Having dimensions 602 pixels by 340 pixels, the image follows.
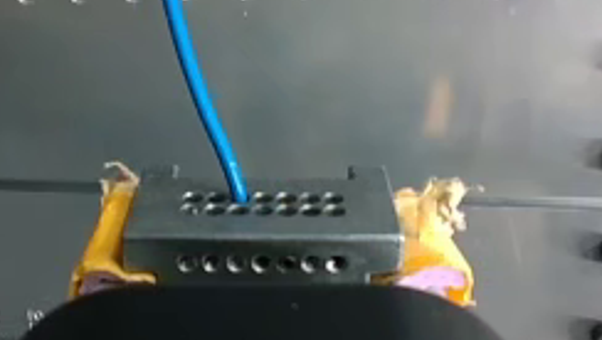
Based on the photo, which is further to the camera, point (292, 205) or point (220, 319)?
point (292, 205)

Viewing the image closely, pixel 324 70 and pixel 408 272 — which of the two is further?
pixel 324 70

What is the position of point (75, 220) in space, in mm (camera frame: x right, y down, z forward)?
(-85, 19, 274)

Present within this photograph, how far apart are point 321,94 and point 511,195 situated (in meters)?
0.07

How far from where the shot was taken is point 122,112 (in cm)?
26.1

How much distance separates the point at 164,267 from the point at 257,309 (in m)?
0.03

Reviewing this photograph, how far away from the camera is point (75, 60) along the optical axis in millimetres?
259

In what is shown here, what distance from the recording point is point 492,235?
25.0 centimetres

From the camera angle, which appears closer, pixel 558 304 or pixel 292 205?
pixel 292 205

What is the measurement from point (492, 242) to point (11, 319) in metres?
0.19

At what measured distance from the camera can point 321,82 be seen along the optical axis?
0.25m

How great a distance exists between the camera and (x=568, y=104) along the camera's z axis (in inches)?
9.30

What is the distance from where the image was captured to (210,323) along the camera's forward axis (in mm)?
81

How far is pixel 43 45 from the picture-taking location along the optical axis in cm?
25.9

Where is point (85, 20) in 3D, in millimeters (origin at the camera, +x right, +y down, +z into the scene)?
(-76, -52, 255)

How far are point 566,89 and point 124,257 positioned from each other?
0.17 metres

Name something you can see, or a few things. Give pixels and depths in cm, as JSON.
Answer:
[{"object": "connector", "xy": [257, 220], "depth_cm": 11.3}]

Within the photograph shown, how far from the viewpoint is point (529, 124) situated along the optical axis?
0.786 ft
